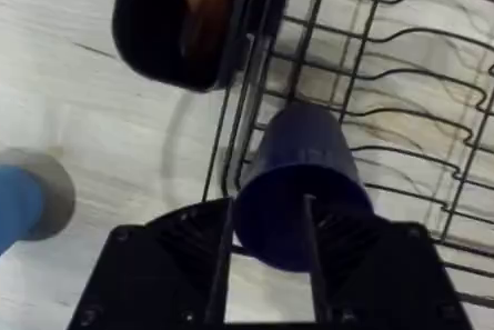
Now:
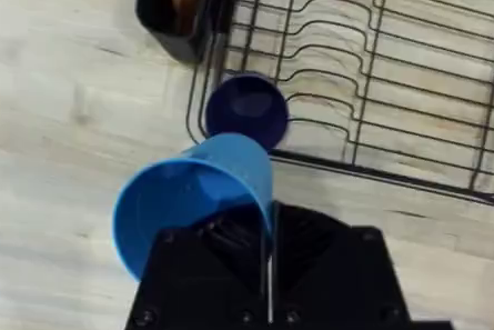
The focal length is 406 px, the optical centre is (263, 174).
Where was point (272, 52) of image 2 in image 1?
[340, 68]
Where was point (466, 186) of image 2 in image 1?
out of view
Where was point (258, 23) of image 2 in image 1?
[321, 20]
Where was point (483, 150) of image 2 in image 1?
out of view
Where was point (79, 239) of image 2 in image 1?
[57, 308]
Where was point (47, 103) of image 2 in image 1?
[7, 126]
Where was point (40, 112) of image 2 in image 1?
out of view
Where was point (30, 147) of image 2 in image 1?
out of view
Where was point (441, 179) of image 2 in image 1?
out of view
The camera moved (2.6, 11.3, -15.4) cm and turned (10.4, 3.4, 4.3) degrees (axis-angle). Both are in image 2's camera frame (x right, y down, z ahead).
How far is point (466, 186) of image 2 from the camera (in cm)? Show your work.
Match in image 1: out of view, so can't triangulate
Depth ≈ 51.2 cm
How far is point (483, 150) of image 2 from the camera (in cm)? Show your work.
Match in image 1: out of view, so can't triangulate
Depth ≈ 51.0 cm
